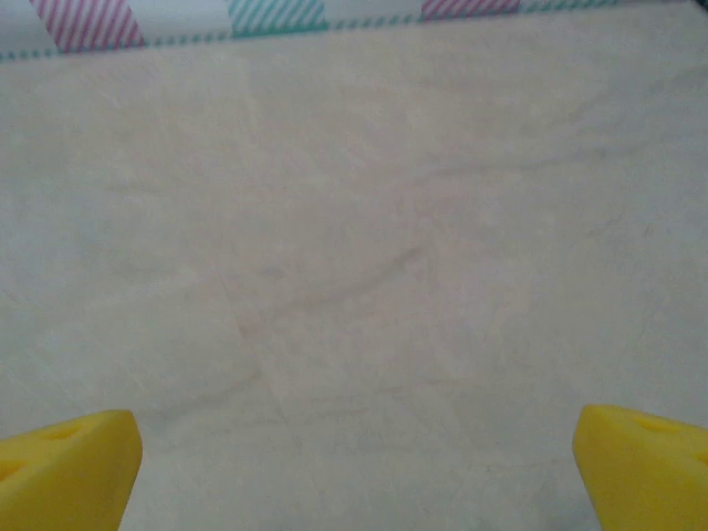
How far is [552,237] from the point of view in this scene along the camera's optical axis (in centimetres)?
21.4

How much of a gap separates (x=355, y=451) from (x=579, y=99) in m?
0.26

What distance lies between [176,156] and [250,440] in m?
0.19

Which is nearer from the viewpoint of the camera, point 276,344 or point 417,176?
point 276,344

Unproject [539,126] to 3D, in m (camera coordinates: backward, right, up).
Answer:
(-0.267, 0.118, 0.087)

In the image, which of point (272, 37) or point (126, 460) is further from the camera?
point (272, 37)

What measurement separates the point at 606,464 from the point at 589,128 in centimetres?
23.6

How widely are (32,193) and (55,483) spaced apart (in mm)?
264

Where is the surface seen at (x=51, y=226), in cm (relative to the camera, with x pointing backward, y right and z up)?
(-25.0, -17.3, 2.4)

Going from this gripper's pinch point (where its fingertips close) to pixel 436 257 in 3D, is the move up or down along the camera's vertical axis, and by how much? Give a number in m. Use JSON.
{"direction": "up", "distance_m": 0.040}

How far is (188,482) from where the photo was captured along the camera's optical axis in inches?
6.26

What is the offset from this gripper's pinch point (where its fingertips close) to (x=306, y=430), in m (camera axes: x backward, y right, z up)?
(-0.074, -0.018, -0.028)

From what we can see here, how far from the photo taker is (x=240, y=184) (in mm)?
258

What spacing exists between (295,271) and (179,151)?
13.5 cm

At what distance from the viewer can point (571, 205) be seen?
0.23 metres

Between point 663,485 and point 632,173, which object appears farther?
point 632,173

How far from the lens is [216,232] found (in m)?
0.23

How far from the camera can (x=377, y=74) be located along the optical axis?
0.32 m

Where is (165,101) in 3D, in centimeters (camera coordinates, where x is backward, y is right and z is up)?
(-32.4, -13.8, 12.5)

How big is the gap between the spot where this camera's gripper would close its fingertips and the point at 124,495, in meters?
0.05

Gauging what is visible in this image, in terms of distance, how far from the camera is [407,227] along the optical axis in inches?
8.88

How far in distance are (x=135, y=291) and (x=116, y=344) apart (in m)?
0.03

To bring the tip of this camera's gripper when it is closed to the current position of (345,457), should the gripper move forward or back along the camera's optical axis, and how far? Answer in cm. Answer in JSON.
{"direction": "forward", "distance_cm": 6.7}

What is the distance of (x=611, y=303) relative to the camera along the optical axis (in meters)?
0.19

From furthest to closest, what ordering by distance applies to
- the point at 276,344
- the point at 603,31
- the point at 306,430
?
the point at 603,31 > the point at 276,344 > the point at 306,430

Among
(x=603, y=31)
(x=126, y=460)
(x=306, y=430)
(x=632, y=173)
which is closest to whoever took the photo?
(x=126, y=460)

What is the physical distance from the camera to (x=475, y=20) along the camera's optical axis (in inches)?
14.43
